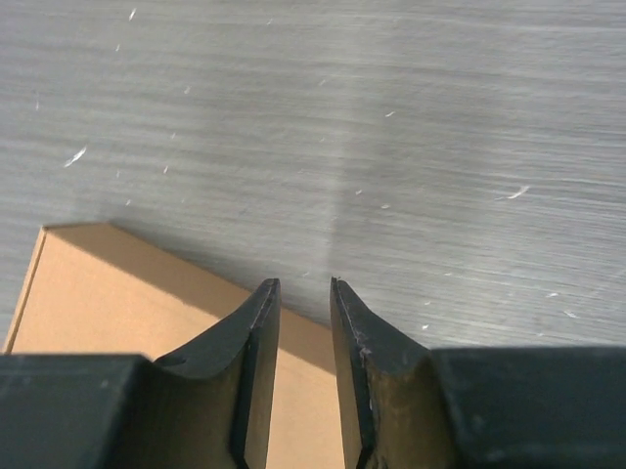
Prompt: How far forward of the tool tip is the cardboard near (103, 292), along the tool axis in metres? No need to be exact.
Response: 0.05

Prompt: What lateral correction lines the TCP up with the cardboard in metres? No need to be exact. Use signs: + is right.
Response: -0.13

